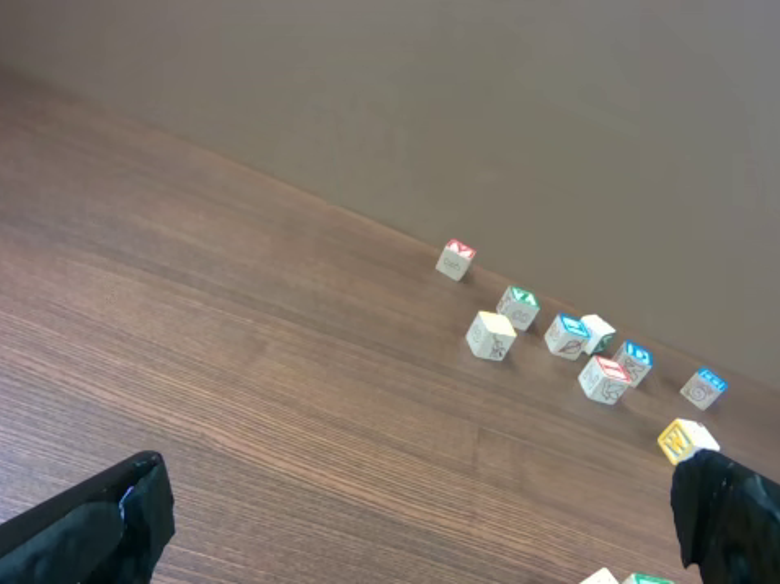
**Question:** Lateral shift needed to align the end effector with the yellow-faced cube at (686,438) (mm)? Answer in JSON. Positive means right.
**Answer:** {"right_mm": 216}

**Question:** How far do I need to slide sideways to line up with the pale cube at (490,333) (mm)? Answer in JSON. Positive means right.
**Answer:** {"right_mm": 51}

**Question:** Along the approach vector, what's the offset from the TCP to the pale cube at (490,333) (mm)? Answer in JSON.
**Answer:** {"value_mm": 326}

